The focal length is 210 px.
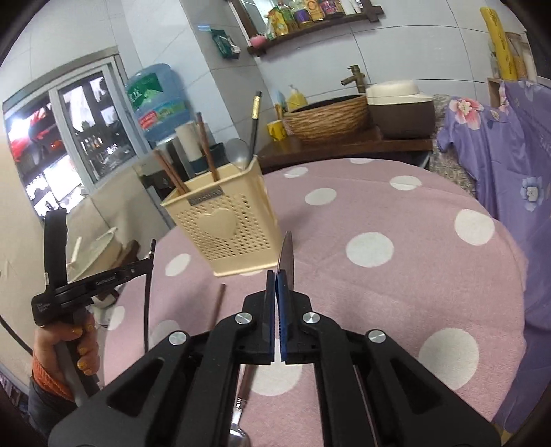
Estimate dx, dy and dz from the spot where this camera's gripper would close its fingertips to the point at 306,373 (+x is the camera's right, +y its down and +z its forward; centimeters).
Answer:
(3.0, 11.4, 4.2)

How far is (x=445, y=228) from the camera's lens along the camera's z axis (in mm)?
239

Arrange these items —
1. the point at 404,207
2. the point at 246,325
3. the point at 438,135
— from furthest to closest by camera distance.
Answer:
the point at 438,135 → the point at 404,207 → the point at 246,325

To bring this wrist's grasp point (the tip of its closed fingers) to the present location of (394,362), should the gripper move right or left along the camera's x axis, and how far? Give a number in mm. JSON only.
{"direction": "right", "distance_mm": 39}

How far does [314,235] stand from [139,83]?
39.42 inches

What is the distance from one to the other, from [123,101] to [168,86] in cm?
38.1

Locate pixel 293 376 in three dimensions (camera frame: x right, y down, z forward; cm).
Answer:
(1.9, 15.5, 17.3)

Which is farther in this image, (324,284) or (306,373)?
(324,284)

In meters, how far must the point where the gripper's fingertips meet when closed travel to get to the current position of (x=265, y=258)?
0.190

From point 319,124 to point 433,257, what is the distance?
0.633 meters

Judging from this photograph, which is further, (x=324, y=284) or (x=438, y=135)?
(x=438, y=135)

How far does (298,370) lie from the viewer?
176 mm

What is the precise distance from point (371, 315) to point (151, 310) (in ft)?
1.213

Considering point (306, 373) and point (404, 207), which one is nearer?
point (306, 373)

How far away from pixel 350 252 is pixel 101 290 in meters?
0.312

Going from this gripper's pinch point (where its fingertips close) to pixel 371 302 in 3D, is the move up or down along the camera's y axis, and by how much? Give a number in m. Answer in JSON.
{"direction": "down", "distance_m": 0.054}

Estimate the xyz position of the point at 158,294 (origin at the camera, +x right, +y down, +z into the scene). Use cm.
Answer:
(-23.3, 14.3, 36.1)

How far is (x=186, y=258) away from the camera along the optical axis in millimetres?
438

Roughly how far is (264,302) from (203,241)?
0.239 meters

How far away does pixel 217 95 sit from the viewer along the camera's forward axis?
0.822 meters

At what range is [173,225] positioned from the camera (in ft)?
3.834

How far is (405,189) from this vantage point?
0.353m

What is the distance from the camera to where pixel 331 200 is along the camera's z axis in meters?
0.417

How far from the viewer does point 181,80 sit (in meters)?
0.832

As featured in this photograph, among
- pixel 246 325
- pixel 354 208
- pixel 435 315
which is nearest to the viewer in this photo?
pixel 246 325

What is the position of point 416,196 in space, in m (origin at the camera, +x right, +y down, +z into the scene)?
(0.260, -0.049, 0.323)

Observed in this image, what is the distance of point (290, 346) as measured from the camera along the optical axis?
0.066m
